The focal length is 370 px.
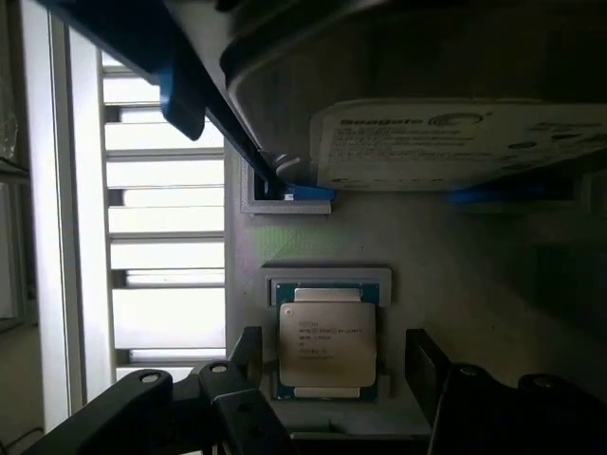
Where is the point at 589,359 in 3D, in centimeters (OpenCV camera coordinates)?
(13.2, 5.9, 17.0)

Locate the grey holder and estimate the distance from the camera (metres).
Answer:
[327,275], 0.163 metres

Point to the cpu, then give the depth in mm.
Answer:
(327, 346), 160 mm

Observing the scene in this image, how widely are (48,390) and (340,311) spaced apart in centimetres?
15.1

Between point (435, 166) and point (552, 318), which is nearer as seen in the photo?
point (435, 166)

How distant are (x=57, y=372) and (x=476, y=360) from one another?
203 mm

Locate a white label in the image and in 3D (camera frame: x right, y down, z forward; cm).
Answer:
(455, 143), at (3.1, -1.8, 7.5)

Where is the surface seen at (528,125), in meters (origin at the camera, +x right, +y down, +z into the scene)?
(0.038, -0.018, 0.062)

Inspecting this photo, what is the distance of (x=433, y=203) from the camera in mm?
170

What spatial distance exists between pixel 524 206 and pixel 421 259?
47 millimetres

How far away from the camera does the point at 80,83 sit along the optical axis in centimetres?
17.9

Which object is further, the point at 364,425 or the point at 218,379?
the point at 364,425

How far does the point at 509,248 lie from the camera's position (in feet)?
0.557

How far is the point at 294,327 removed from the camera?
0.527 feet

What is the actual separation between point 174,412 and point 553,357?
0.169m

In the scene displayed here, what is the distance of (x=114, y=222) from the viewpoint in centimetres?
18.3

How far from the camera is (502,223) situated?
169 mm

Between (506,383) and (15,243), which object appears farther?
(15,243)

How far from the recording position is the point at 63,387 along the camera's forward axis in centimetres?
18.4

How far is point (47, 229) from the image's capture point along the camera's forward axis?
18.0 cm
